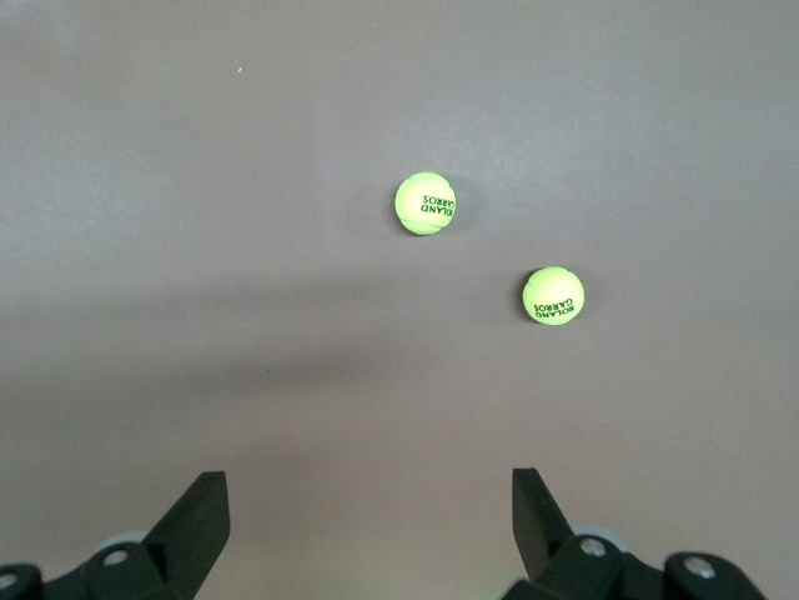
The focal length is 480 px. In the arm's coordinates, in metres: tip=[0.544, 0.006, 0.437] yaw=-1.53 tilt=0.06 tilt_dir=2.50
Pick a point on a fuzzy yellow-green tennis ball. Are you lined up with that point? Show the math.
Fuzzy yellow-green tennis ball: at (426, 196)
Spot straight below the gripper: (403, 292)
Gap right in the picture ≈ 0.028 m
Gap up in the picture ≈ 0.112 m
Picture right, in the arm's axes = (cos(yaw), sin(yaw)) = (cos(-1.53), sin(-1.53)) = (0.041, -0.999)
Picture up, in the arm's axes = (-sin(yaw), cos(yaw)) = (0.999, 0.041)
Move = gap right × picture right + gap up × picture up = 0.028 × (0.041, -0.999) + 0.112 × (0.999, 0.041) = (0.113, -0.023) m
Goal = tip + move = (0.544, 0.006) + (0.113, -0.023) = (0.657, -0.017) m
Distance to move = √(0.113² + (-0.023)²) = 0.115 m
Lined up (within 0.02 m)? 0.115 ≥ 0.02, so no
